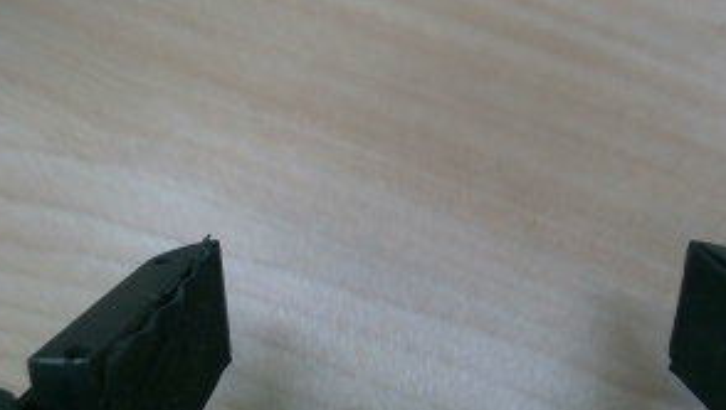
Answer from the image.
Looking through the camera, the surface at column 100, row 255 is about 12.5cm away.
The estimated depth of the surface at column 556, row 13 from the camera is 14.1cm.
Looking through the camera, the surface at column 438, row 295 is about 11.3cm away.
